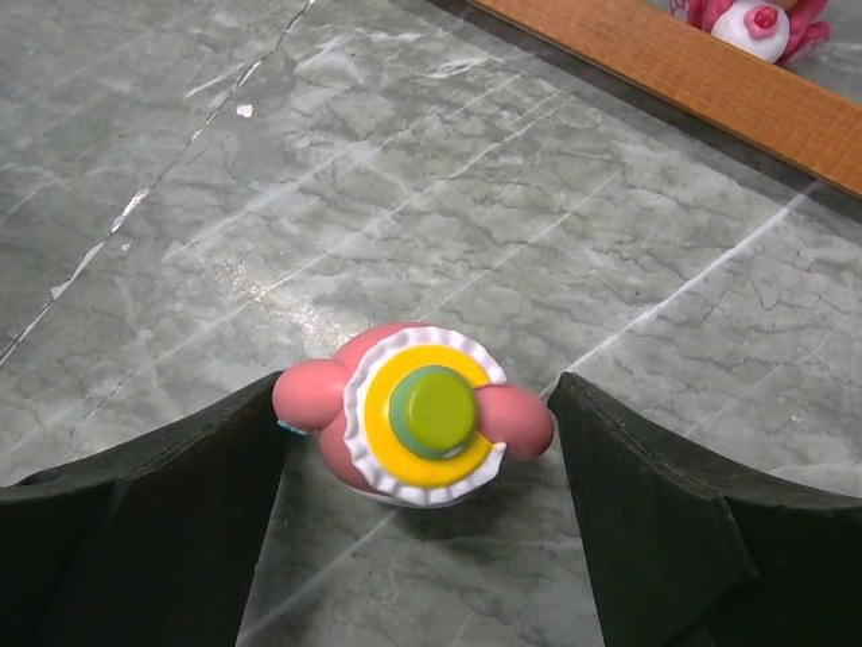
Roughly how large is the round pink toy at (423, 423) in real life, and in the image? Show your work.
Actual size: about 4.1 cm
Edge pixels: (344, 346), (485, 483)
Size in pixels = sqrt((485 - 344)^2 + (483 - 346)^2) = 197 px
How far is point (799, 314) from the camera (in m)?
0.159
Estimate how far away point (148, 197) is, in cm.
17.5
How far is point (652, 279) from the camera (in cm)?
16.3
